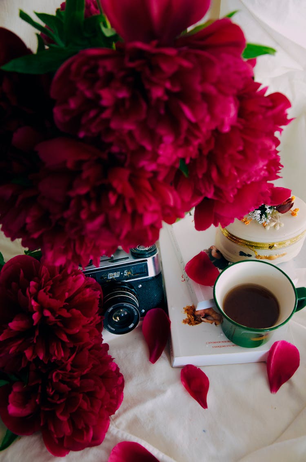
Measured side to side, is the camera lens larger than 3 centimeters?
Yes
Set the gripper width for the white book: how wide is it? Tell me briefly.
Measured across, the white book comes to 14.6 centimeters.
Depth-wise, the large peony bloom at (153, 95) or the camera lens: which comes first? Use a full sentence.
For the large peony bloom at (153, 95) versus the camera lens, closer to the camera is the large peony bloom.
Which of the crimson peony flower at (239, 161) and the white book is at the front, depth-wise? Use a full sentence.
Checking the crimson peony flower at (239, 161) against the white book, the one with less depth is the crimson peony flower.
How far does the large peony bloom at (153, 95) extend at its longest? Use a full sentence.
Tip to tip, the large peony bloom at (153, 95) measures about 13.5 centimeters.
